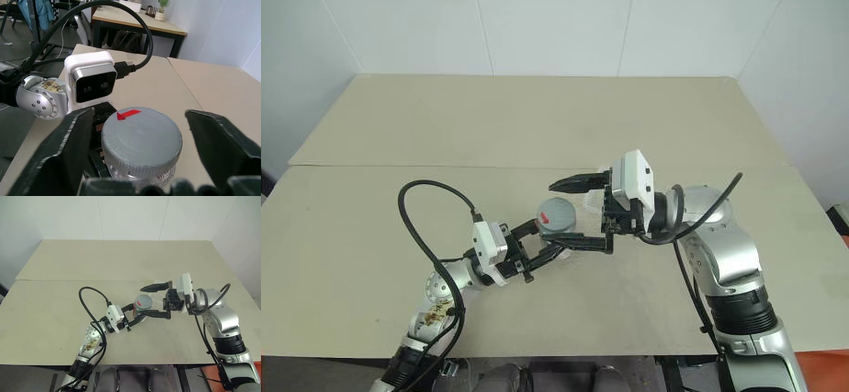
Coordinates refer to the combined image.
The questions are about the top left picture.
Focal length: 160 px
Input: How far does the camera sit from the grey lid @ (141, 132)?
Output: Roughly 9.7cm.
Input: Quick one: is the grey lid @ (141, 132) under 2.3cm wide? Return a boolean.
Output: false
